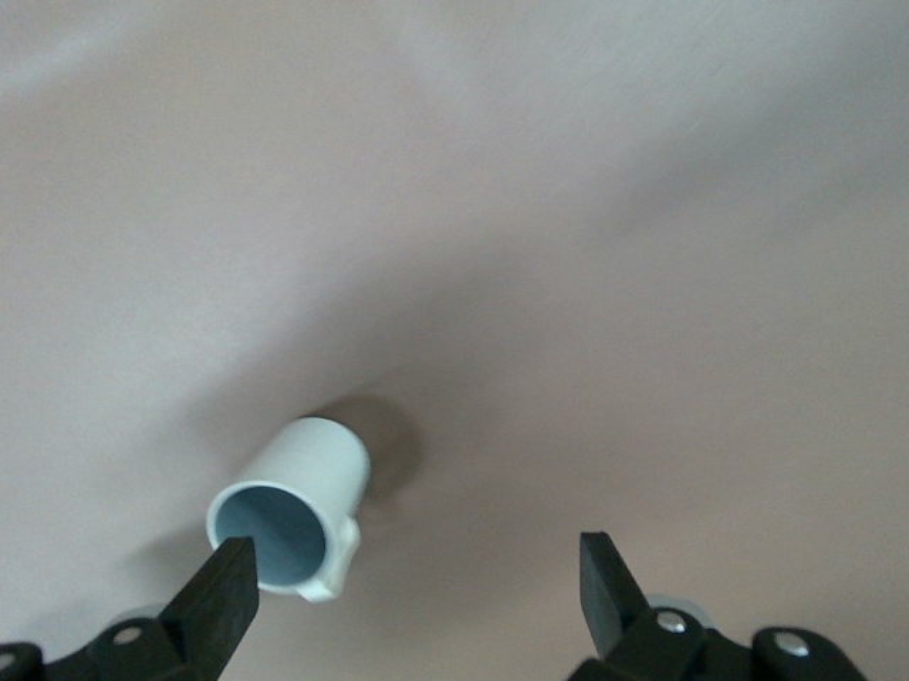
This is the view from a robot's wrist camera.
To be level with the cup at <289, 514>, the gripper must still advance 0.159 m.
From the hand's current position, the cup at <289, 514> is to the left.
